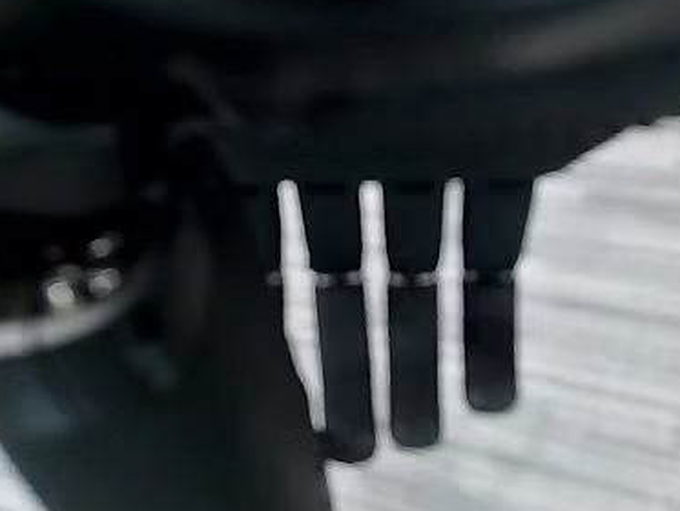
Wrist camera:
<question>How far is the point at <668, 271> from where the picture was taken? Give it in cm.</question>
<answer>Approx. 58.5 cm.</answer>
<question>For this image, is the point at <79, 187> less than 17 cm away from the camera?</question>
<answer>Yes.</answer>
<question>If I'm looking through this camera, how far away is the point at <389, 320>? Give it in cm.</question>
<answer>Approx. 12.5 cm.</answer>
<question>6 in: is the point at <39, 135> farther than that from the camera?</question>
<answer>No.</answer>
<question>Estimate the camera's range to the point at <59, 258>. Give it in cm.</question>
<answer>Approx. 7.2 cm.</answer>
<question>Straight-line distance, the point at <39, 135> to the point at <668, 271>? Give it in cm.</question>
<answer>Approx. 65.7 cm.</answer>
